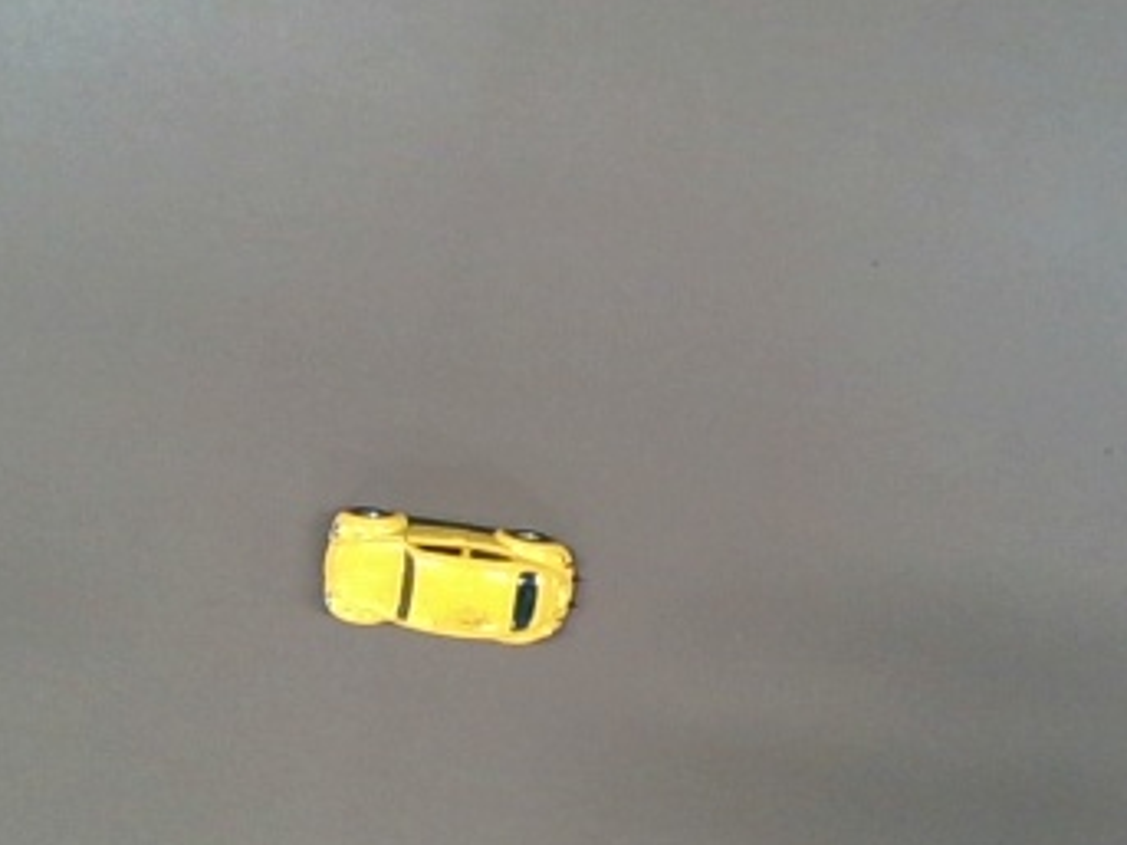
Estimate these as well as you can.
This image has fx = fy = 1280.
The yellow beetle car at 451,583 is approximately 4.5 cm in width.
In camera coordinates, the yellow beetle car at 451,583 has a depth of 52.7 cm.
The span of the yellow beetle car at 451,583 along its longest direction is 10.7 cm.
